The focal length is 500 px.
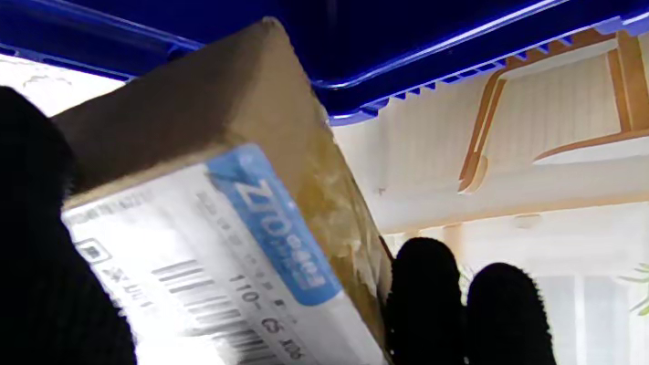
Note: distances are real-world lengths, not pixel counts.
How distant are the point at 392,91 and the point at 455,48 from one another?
0.131 feet

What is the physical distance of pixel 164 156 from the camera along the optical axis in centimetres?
8.2

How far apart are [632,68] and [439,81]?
0.370m

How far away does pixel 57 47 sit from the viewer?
0.672ft

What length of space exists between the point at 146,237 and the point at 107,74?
156mm

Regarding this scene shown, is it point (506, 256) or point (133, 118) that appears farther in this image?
point (506, 256)

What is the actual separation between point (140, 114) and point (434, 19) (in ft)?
0.605

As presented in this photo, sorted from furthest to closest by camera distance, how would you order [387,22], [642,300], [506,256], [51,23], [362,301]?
[506,256]
[642,300]
[387,22]
[51,23]
[362,301]

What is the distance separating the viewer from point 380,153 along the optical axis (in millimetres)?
697

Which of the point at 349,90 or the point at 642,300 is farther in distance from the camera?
the point at 642,300

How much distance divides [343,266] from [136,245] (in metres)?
0.040

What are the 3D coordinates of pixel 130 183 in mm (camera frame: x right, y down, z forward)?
(-32, 0, 83)

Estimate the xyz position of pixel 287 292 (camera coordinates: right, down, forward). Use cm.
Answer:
(-0.7, 2.1, 9.3)

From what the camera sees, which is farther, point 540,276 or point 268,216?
point 540,276

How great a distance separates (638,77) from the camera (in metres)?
0.515

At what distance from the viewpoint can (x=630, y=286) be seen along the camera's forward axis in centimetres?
45.9

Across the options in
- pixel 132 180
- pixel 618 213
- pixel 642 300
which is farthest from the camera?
pixel 618 213

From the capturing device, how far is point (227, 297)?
0.308 ft

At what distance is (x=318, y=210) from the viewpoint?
0.312 ft

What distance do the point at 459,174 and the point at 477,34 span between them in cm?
38.8

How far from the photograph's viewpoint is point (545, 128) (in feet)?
1.838

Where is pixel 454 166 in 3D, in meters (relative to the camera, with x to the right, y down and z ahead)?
(0.156, -0.017, 0.617)

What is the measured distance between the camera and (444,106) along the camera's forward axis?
26.11 inches
